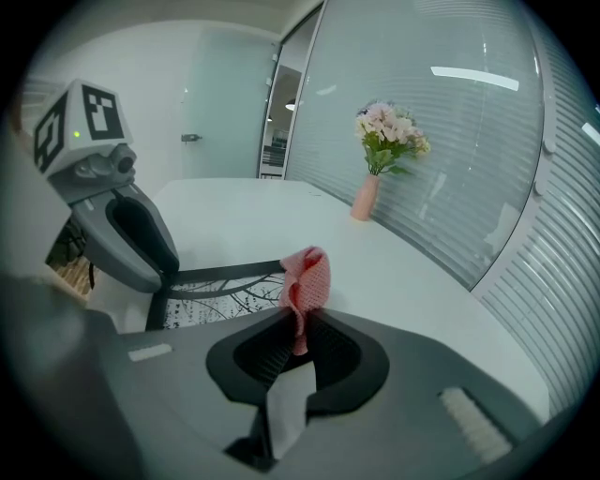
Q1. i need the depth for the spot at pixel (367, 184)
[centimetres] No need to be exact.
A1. It's 34 cm away.

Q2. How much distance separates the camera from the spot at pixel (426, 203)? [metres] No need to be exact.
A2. I'd say 0.28 m.

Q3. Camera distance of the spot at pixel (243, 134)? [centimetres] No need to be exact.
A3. It's roughly 131 cm from the lens.

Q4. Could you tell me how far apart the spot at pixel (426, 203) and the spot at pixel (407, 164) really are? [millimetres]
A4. Looks like 118 mm.

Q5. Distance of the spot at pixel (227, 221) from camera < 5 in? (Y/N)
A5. N

